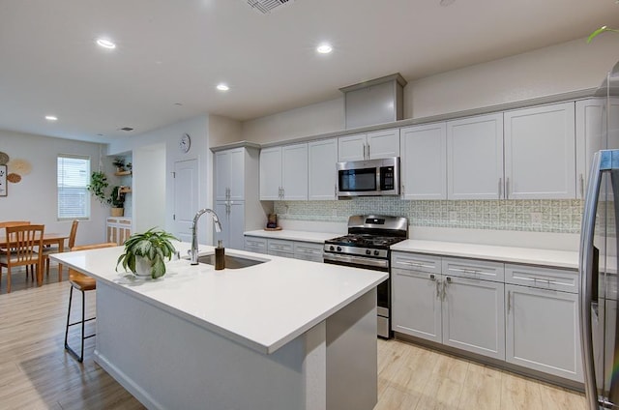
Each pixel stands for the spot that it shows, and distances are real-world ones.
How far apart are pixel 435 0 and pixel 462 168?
1.45 m

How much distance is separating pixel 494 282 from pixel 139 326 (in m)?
2.65

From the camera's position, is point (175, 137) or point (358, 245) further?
point (175, 137)

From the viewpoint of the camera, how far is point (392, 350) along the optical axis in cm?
271

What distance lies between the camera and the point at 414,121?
3.04 meters

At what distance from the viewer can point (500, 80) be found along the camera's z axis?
2896mm

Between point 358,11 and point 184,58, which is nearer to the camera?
point 358,11

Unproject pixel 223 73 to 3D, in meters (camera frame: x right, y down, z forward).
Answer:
(-0.93, -1.43, 3.21)

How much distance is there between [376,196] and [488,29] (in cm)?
191

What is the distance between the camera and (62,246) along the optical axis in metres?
4.84

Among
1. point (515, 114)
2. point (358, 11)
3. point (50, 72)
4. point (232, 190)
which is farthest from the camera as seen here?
point (232, 190)

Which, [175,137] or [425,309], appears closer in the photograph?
[425,309]

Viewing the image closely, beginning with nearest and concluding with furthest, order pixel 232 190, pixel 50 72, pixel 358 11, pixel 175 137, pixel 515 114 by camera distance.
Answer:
pixel 358 11
pixel 515 114
pixel 50 72
pixel 232 190
pixel 175 137

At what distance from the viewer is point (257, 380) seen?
1.36 m

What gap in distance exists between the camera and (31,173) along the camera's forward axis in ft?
19.8

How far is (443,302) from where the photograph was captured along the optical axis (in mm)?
2600

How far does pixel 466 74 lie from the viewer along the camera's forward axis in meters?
3.08

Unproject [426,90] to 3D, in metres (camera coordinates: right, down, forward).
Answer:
(1.31, -1.29, 3.33)

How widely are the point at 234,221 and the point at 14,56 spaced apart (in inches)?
112

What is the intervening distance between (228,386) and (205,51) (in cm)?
271

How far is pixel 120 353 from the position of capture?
2.17 meters

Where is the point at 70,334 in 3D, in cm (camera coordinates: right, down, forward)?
(-243, 131, 299)

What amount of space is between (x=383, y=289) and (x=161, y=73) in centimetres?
326
